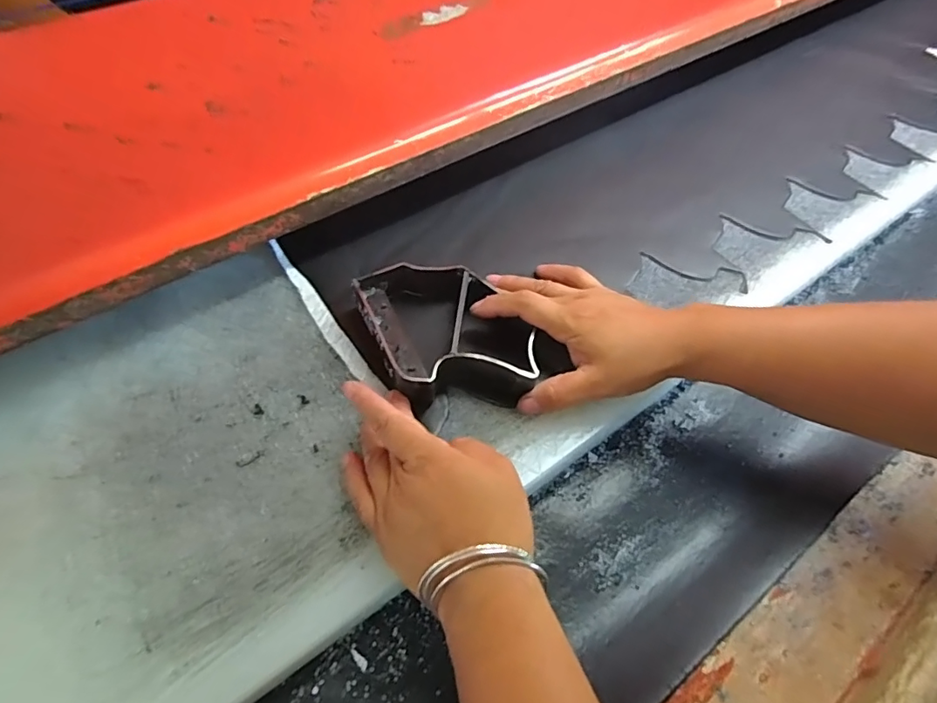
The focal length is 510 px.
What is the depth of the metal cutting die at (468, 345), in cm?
38.4
